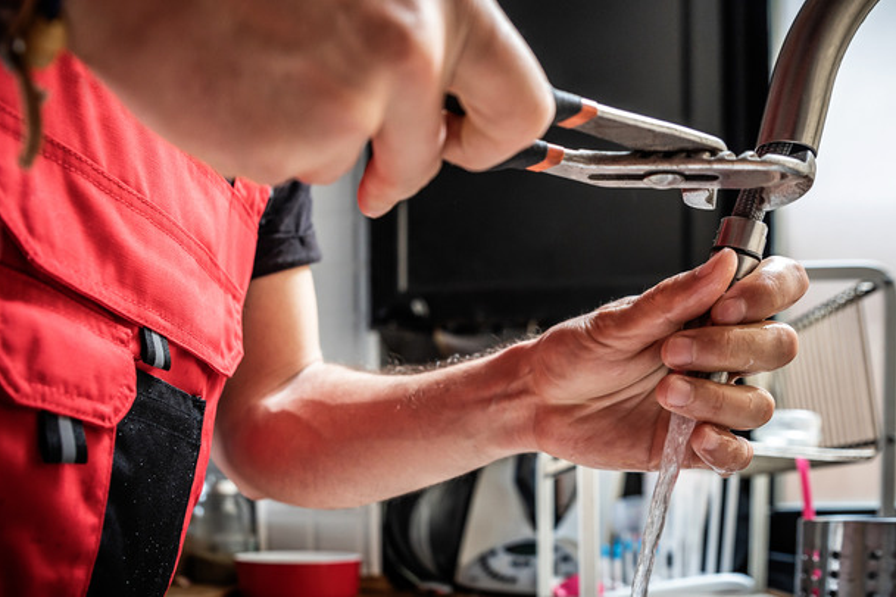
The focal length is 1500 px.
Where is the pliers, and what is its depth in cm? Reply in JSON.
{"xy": [659, 156], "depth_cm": 79.0}
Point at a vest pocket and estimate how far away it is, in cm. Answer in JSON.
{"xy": [33, 441], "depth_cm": 85.0}
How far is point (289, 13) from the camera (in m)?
0.61
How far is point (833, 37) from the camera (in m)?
0.85
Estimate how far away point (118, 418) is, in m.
0.91
